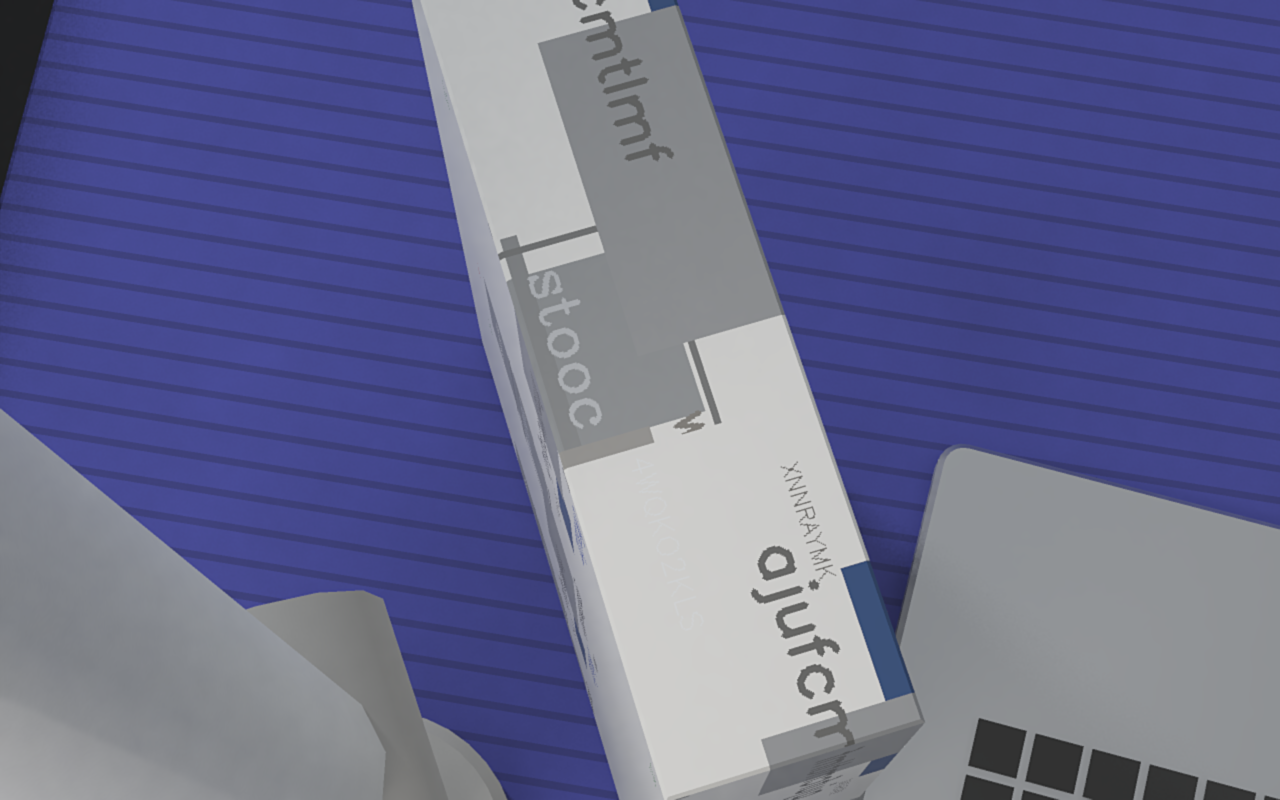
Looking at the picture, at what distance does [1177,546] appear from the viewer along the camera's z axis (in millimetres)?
718

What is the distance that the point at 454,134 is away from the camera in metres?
0.487

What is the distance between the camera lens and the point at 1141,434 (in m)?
0.742

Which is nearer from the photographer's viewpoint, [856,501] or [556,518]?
[556,518]

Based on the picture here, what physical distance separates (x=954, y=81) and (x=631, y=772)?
1.125ft

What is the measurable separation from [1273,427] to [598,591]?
0.385 metres

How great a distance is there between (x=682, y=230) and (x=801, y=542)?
2.79 inches

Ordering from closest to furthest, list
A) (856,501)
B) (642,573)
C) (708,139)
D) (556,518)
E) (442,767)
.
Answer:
(642,573) < (708,139) < (556,518) < (442,767) < (856,501)

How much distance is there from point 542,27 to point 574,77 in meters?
0.014

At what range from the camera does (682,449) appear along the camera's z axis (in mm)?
433

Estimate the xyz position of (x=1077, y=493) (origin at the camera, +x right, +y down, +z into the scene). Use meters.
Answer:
(0.148, 0.032, 0.723)

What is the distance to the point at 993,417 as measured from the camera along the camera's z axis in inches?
29.26

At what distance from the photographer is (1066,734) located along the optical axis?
0.699 meters

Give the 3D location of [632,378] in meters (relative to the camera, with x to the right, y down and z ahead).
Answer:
(-0.002, -0.004, 0.438)

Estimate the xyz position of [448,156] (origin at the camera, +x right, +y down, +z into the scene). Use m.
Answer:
(-0.050, -0.064, 0.563)

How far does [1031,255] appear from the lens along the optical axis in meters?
0.761

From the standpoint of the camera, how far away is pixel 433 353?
749 mm

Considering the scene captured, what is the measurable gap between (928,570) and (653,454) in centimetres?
30.1

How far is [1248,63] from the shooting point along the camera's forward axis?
2.571 feet

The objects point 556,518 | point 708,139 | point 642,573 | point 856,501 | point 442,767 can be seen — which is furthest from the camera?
point 856,501

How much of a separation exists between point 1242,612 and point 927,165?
0.192 metres

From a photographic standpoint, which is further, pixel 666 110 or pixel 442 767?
pixel 442 767

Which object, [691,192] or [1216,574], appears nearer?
[691,192]
